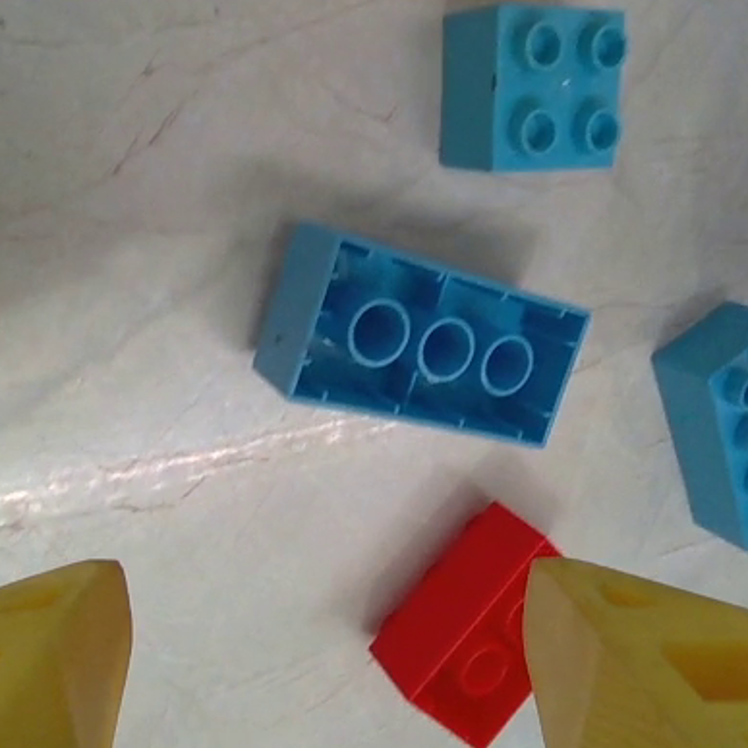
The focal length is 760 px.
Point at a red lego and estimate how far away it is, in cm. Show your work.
Location: (449, 644)
Edges: (417, 707), (550, 541)
Size in the image = √((550 - 417)² + (707 - 541)²) = 213 px
Actual size ≈ 4.8 cm
Depth = focal length × actual size / size in the image = 760 × 4.8 / 213 = 17.1 cm
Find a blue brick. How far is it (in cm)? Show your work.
Location: (375, 329)
Edges: (395, 416), (443, 267)
Size in the image = √((443 - 395)² + (416 - 267)²) = 157 px
Actual size ≈ 3.0 cm
Depth = focal length × actual size / size in the image = 760 × 3.0 / 157 = 14.5 cm
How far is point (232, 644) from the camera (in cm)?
17.1
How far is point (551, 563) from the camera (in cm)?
8.6
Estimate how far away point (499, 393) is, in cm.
15.7
